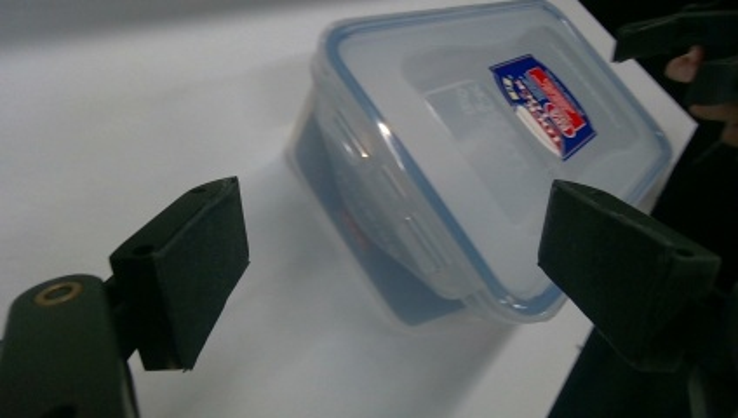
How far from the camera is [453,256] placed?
117 millimetres

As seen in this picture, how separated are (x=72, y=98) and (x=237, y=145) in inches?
2.55

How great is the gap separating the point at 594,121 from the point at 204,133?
0.19 meters

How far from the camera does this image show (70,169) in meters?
0.14

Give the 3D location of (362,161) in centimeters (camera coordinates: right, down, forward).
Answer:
(-0.2, -1.6, 12.9)

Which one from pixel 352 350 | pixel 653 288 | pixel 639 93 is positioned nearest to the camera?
pixel 653 288

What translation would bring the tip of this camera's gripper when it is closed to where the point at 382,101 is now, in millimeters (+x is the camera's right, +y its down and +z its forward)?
(-5, -39, 18)

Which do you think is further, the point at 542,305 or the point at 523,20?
the point at 523,20

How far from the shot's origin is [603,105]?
0.20m

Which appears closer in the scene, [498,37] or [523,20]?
[498,37]

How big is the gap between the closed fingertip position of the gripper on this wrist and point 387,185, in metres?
0.02

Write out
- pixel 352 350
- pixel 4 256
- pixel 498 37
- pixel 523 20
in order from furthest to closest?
1. pixel 523 20
2. pixel 498 37
3. pixel 352 350
4. pixel 4 256

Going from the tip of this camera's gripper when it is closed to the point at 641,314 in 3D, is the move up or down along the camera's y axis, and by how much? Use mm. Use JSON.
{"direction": "down", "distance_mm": 18}

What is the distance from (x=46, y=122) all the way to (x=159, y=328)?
0.406 feet

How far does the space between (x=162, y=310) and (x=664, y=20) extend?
13.73 inches

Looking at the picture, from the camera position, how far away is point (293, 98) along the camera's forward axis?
20.3 cm

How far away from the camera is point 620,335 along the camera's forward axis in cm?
7.6

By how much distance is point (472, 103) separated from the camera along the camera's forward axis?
0.15 metres

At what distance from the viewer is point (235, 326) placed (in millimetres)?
140

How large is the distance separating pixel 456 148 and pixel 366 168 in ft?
0.11

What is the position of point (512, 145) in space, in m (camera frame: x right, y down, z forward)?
(0.057, -0.026, 0.151)

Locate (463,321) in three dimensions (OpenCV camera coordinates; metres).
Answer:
(0.047, 0.056, 0.188)

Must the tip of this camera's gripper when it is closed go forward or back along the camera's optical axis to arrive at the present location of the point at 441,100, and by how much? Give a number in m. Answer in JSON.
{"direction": "forward", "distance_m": 0.032}

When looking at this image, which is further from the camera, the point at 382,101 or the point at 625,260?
the point at 382,101

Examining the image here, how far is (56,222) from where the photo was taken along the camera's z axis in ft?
0.42

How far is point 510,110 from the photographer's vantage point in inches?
6.33

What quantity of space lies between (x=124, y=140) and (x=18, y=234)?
0.05 m
